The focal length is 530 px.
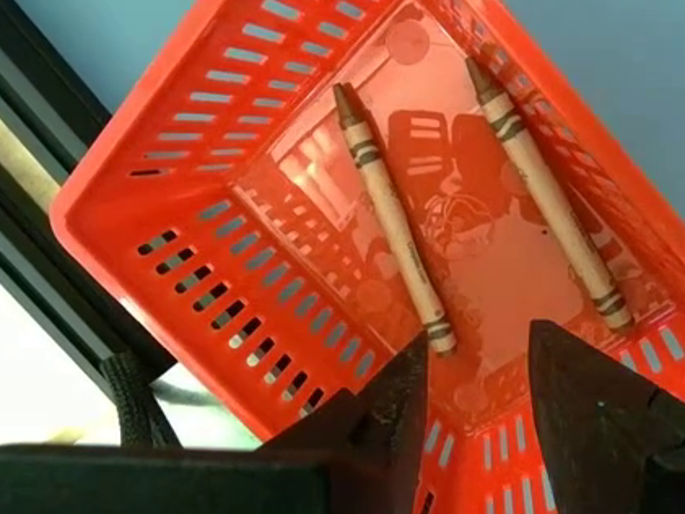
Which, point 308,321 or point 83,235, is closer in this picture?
point 83,235

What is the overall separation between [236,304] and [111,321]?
7.3cm

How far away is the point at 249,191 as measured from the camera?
18.2cm

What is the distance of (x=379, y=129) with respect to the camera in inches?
6.32

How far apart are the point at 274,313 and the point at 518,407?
0.089m

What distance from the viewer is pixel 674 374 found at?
0.133 metres

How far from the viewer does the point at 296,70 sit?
14.7cm

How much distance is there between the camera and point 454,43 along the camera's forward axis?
144 millimetres

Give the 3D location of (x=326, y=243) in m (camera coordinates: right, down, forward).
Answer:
(-0.005, -0.005, 0.180)

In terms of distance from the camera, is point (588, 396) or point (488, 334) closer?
point (588, 396)

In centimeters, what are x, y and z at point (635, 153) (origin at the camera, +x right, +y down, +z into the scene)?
(8.3, -2.9, 13.9)

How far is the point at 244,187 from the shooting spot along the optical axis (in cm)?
18.2

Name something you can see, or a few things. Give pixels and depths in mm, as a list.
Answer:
- red tray (428, 251): 169 mm

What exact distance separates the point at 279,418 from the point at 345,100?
92 mm

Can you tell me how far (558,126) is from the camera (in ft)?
0.344

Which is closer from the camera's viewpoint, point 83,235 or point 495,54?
point 495,54

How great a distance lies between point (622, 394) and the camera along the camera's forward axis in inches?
2.65

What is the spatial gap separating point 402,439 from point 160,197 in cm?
11.2
